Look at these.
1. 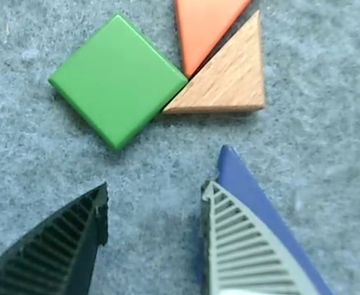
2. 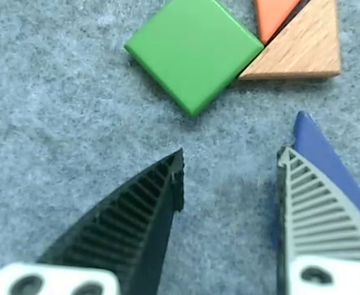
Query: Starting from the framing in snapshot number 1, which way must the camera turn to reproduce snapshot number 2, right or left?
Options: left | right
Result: left
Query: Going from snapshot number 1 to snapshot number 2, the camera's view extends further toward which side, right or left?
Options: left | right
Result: left
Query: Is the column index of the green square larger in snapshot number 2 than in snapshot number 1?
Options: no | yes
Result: yes
